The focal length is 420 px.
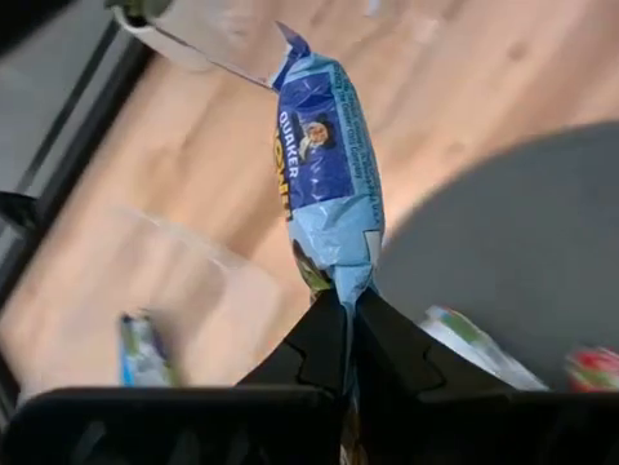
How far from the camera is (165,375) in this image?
1.115 feet

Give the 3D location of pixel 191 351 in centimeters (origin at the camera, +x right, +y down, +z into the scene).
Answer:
(-10.1, 10.2, 35.7)

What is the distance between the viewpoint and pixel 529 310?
0.844 feet

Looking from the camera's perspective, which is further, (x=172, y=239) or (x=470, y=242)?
(x=172, y=239)

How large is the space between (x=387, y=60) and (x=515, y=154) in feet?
0.392

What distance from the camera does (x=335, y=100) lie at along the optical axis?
0.332 feet

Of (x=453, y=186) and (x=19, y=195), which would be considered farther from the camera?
(x=19, y=195)

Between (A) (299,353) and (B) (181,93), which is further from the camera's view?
(B) (181,93)

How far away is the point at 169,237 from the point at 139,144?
0.103 m

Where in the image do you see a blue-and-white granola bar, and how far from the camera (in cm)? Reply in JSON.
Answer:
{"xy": [326, 168], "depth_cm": 9.7}

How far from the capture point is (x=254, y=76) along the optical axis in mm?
366

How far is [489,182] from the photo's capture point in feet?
0.904

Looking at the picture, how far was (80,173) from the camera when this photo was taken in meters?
0.439

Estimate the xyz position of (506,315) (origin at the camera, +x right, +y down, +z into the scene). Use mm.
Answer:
(125, 53, 262)

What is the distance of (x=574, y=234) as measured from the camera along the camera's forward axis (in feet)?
0.828

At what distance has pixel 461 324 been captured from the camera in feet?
0.859

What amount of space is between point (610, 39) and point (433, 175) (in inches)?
5.30

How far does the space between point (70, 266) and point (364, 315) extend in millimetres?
428
